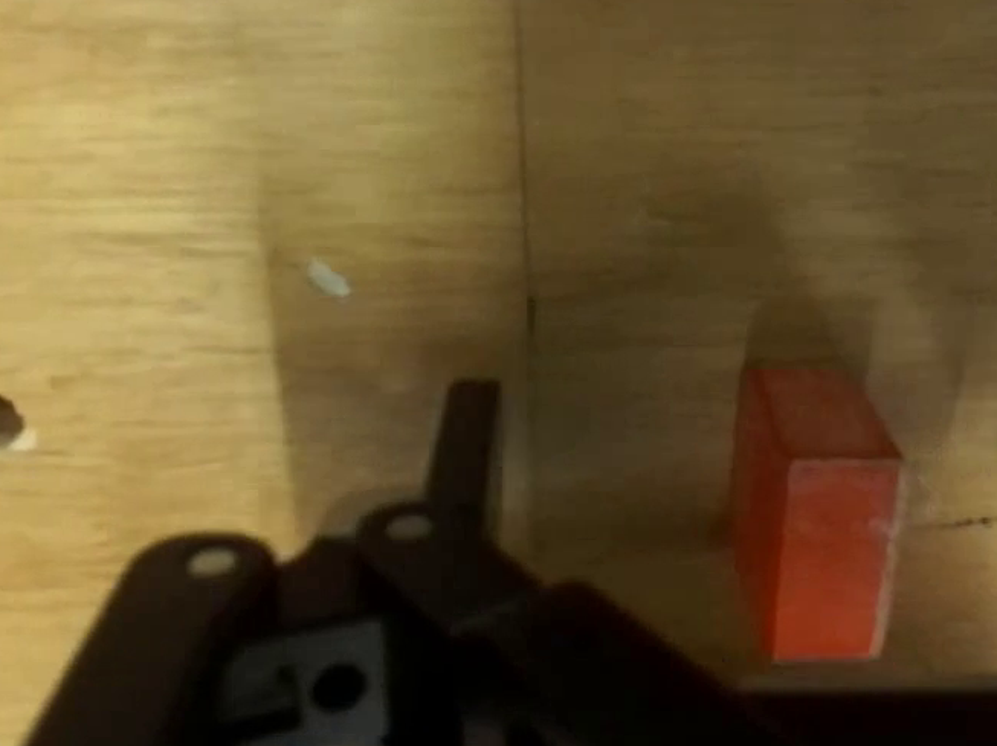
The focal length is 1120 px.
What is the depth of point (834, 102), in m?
0.150
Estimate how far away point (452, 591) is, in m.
0.104
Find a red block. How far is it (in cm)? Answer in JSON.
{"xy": [816, 459], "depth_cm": 14.3}
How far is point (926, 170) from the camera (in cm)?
15.5
